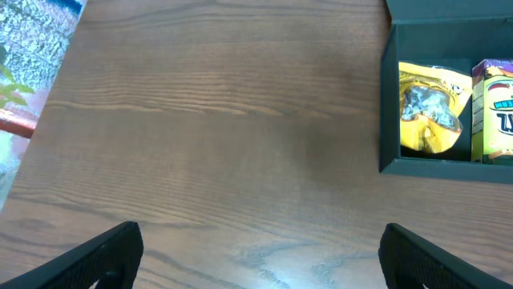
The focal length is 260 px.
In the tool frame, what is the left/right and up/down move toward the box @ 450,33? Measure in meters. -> 0.244 m to the right; 0.055 m up
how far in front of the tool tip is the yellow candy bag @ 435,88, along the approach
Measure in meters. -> approx. 0.250 m
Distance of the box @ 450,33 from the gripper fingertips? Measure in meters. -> approx. 0.381 m
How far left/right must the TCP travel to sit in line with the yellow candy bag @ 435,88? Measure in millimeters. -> 221 mm to the right
